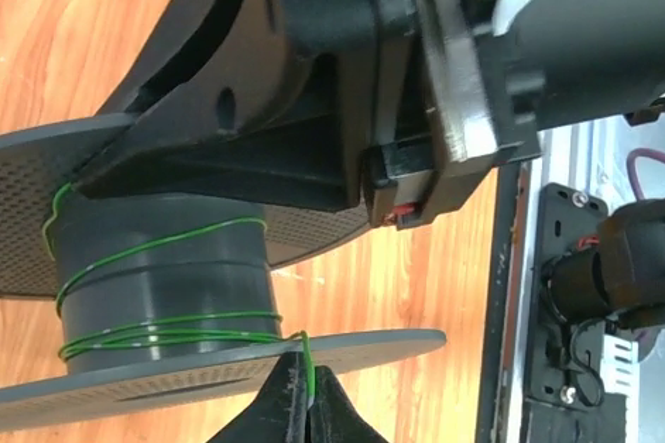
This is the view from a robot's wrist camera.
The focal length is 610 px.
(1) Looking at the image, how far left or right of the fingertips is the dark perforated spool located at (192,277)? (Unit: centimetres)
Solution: Left by 3.8 cm.
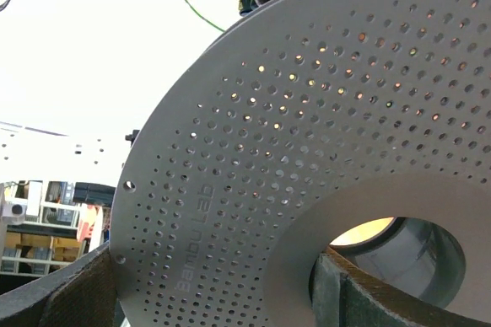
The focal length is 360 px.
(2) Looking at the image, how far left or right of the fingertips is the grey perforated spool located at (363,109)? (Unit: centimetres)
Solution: Right by 4.2 cm.
